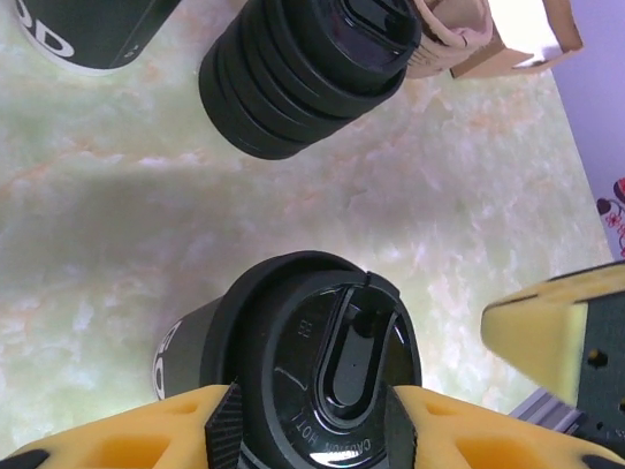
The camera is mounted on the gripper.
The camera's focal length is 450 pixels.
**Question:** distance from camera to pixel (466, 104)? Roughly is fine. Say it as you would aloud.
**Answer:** Forty-seven centimetres.

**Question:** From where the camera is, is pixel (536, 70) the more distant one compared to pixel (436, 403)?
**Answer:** Yes.

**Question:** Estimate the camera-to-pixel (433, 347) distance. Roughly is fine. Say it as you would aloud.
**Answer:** Thirty-six centimetres.

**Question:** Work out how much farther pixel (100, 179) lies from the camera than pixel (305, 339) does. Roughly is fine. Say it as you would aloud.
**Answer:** Nine centimetres.

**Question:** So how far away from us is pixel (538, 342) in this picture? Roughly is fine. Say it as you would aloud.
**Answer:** Sixteen centimetres.

